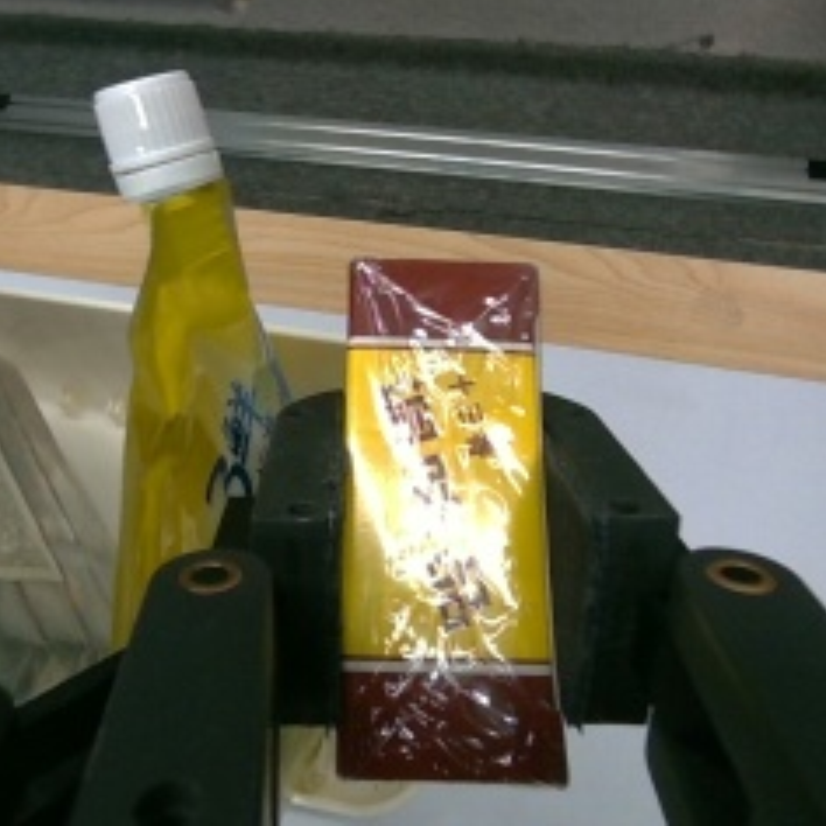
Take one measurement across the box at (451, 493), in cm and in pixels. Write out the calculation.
Real span ≈ 6.4 cm
Endpoints: (451, 260), (451, 782)
Apparent span = 782 - 260 = 522 px
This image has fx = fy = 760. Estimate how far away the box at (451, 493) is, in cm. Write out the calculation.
Distance = focal length × real span / apparent span = 760 × 6.4 / 522 = 9.3 cm
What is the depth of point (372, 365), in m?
0.096
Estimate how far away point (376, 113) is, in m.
1.241
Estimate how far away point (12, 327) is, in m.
0.297
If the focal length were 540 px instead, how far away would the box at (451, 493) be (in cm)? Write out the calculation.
Distance = focal length × real span / apparent span = 540 × 6.4 / 522 = 6.6 cm
